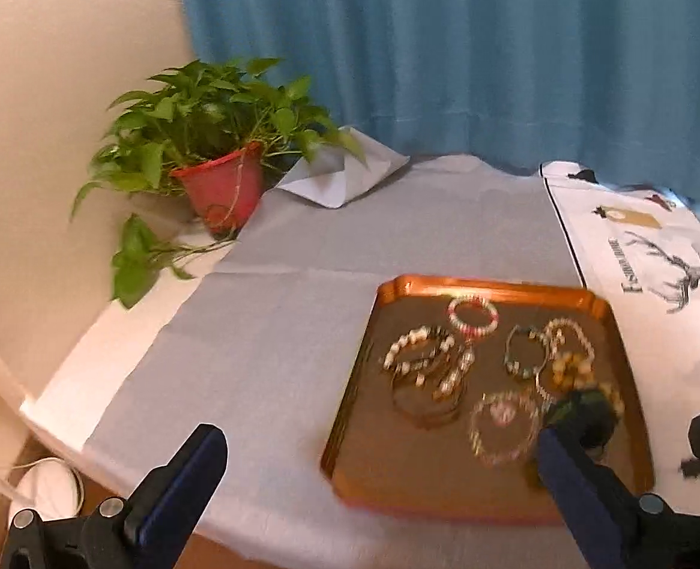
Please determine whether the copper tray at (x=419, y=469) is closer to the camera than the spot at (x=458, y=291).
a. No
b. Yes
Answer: b. Yes
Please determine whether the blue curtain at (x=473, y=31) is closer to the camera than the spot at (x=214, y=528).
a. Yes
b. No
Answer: b. No
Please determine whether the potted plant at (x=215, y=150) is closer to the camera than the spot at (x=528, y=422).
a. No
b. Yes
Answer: a. No
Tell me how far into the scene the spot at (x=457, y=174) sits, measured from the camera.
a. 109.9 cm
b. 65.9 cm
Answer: b. 65.9 cm
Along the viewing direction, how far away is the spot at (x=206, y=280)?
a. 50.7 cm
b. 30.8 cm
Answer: a. 50.7 cm
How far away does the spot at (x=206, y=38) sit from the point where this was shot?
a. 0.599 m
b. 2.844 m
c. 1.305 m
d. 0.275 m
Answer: a. 0.599 m
